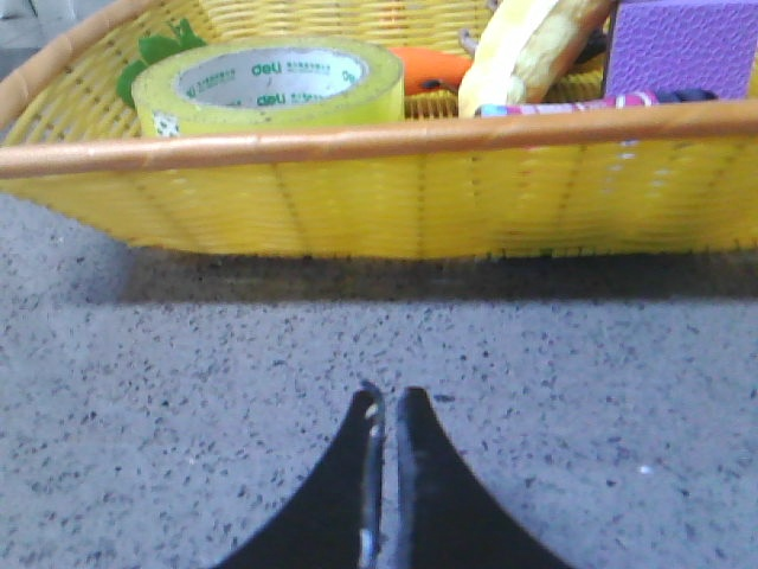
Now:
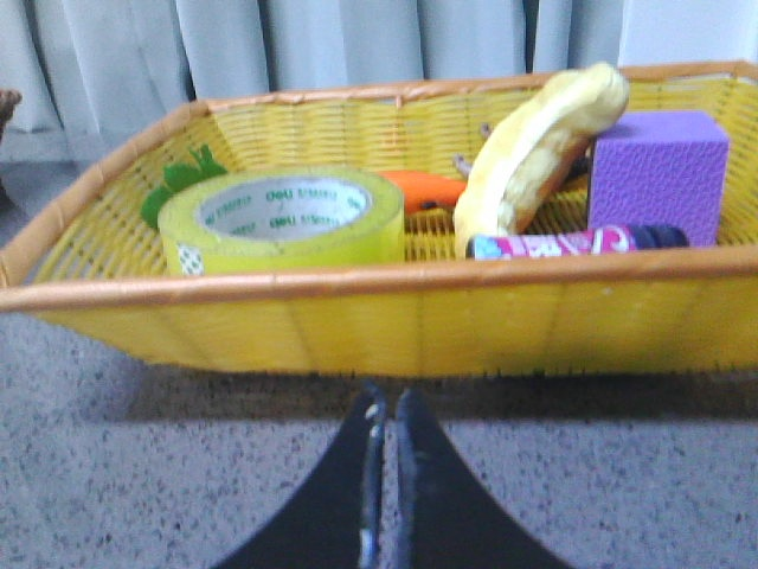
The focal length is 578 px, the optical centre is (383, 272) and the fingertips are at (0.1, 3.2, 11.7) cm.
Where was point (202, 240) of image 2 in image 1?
[180, 109]
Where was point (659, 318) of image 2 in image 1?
[682, 187]
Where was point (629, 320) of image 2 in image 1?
[649, 191]
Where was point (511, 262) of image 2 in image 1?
[525, 119]
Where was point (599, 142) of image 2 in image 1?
[622, 6]
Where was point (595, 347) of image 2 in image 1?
[609, 224]
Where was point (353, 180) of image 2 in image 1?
[348, 50]
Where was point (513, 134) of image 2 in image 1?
[525, 2]
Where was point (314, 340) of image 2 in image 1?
[306, 218]
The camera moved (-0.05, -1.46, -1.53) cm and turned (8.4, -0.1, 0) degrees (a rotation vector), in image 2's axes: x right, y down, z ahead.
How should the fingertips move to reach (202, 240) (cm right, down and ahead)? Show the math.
Match in image 1: (180, 109)
Lens distortion: small
Without the rotation = (180, 109) rotated by (-8.4, 0.1, 0) degrees = (187, 198)
Shift in y = 198 − 240 = -42 px
Pixels from centre = 198 − 272 = -74 px
Depth = (focal length × move down − pixels from centre × move ahead) ÷ shift = (578 × (-1.46) − (-74) × (-1.53)) ÷ (-42) = (-843.88 − 113.22) ÷ (-42) = -957.1 ÷ (-42) = 22.8 cm
Right of the camera = (x − centre x) × depth ÷ focal length = (202 − 383) × 22.8 ÷ 578 = -7.1 cm
Down from the camera = (y − centre y) × depth ÷ focal length = (240 − 272) × 22.8 ÷ 578 = -1.3 cm
From the fingertips = (right, down, depth) − fingertips = (-7.1, -1.3, 22.8) − (0.1, 3.2, 11.7) = (-7.2, -4.5, 11.1) cm
Would the fingertips close on that exact spot? no
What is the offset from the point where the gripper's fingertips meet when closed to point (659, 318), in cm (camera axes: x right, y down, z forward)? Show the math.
Match in image 1: (682, 187)
Lens distortion: small
Without the rotation = (682, 187) rotated by (-8.4, 0.1, 0) degrees = (680, 272)
Shift in y = 272 − 318 = -46 px
Pixels from centre = 272 − 272 = 0 px
Depth = (focal length × move down − pixels from centre × move ahead) ÷ shift = (578 × (-1.46) − 0 × (-1.53)) ÷ (-46) = (-843.88 − 0) ÷ (-46) = -843.88 ÷ (-46) = 18.3 cm
Right of the camera = (x − centre x) × depth ÷ focal length = (659 − 383) × 18.3 ÷ 578 = 8.7 cm
Down from the camera = (y − centre y) × depth ÷ focal length = (318 − 272) × 18.3 ÷ 578 = 1.5 cm
From the fingertips = (right, down, depth) − fingertips = (8.7, 1.5, 18.3) − (0.1, 3.2, 11.7) = (8.6, -1.7, 6.6) cm
Would the fingertips close on that exact spot? no
